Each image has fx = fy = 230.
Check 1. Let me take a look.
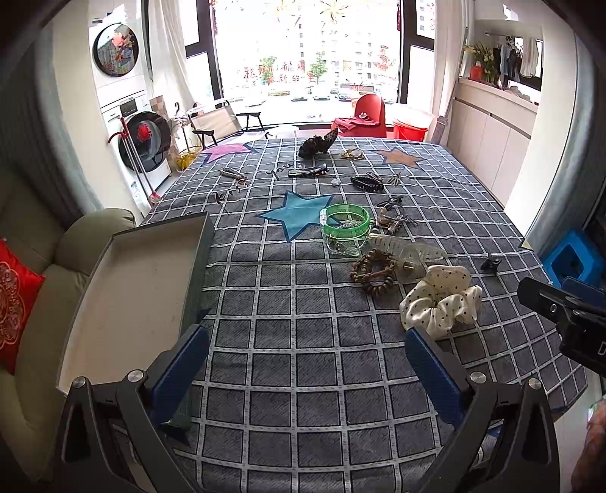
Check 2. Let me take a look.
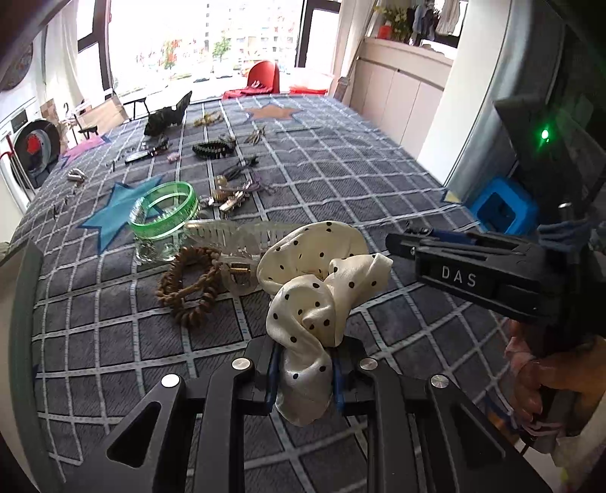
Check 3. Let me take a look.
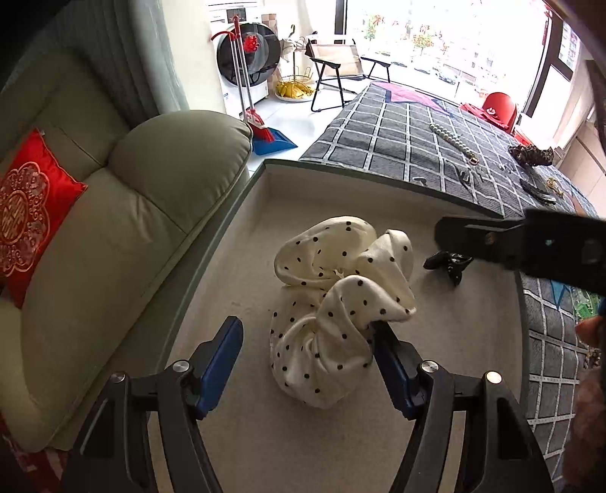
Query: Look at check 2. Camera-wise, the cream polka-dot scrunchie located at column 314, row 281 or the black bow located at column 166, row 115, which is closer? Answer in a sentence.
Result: The cream polka-dot scrunchie is in front.
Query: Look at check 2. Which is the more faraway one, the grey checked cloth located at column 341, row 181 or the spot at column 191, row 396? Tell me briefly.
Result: the grey checked cloth located at column 341, row 181
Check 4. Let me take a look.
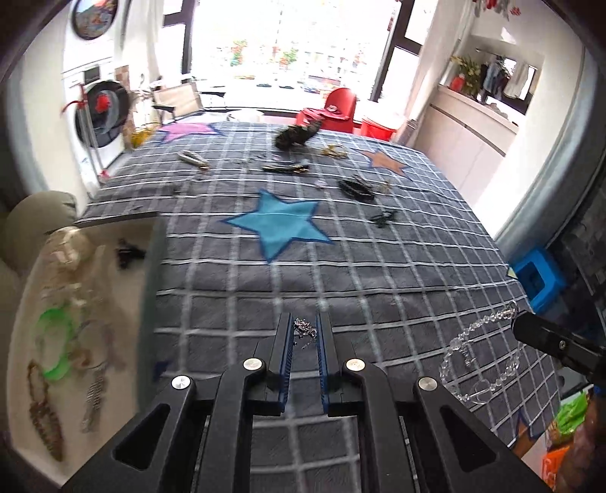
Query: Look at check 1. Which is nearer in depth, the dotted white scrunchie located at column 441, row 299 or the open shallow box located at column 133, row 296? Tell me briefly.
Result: the dotted white scrunchie
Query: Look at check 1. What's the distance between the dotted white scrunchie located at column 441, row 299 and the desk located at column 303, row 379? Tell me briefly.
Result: ~0.168 meters
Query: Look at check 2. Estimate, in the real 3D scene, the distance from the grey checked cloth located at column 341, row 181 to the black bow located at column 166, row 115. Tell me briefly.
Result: About 0.350 meters.
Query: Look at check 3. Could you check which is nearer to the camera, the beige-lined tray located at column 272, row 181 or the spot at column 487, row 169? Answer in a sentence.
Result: The beige-lined tray located at column 272, row 181 is nearer.
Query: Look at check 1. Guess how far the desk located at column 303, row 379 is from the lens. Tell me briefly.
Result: 0.197 meters from the camera.
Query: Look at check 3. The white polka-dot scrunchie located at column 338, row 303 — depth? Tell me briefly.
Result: 0.097 meters or so.
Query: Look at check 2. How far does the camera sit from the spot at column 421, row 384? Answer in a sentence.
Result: It's roughly 0.067 meters from the lens.
